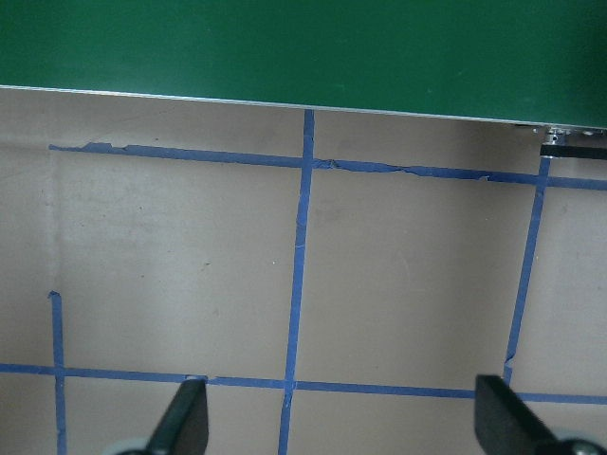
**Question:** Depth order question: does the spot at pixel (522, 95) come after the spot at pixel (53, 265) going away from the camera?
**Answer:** nope

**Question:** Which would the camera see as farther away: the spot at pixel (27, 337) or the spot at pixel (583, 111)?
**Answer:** The spot at pixel (27, 337), it's more distant.

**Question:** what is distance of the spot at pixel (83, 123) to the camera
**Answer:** Roughly 16.6 in from the viewpoint.

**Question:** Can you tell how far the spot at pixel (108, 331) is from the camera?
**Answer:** Its depth is about 18.2 in.

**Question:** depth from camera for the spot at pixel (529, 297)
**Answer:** It's about 18.4 in away.

